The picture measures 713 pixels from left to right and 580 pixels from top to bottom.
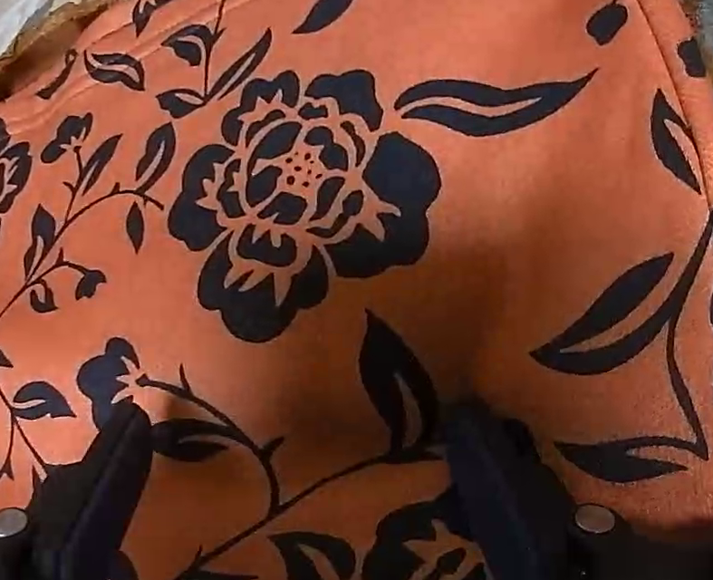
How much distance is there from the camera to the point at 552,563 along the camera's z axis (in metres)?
0.07

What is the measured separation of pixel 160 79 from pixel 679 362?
0.531ft

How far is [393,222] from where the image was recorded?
0.366 ft

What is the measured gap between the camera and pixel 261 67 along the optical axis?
142 mm

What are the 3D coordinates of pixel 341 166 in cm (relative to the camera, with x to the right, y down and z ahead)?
(-0.3, -2.7, 12.1)

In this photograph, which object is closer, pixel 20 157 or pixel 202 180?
pixel 202 180

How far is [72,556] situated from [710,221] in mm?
115

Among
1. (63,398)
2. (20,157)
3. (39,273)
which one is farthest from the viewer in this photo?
(20,157)

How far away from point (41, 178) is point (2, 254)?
0.03 m

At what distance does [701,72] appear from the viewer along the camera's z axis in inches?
3.53

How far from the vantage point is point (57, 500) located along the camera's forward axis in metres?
0.08

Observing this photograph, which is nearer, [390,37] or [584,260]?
[584,260]

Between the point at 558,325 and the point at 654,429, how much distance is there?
0.03m

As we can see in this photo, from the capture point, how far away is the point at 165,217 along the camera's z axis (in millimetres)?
143

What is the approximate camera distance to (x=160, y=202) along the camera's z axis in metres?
0.15

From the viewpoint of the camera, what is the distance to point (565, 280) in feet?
0.31

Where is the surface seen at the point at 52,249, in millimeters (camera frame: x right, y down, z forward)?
(-99, -12, 163)

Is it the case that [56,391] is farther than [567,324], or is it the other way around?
[56,391]

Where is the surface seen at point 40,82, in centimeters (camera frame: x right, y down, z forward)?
(-13.4, -8.9, 20.0)

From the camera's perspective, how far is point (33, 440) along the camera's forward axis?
0.447 ft

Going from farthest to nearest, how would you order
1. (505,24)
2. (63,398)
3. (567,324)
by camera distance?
(63,398) > (505,24) > (567,324)

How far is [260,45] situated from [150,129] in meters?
0.04

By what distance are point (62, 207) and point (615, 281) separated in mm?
165
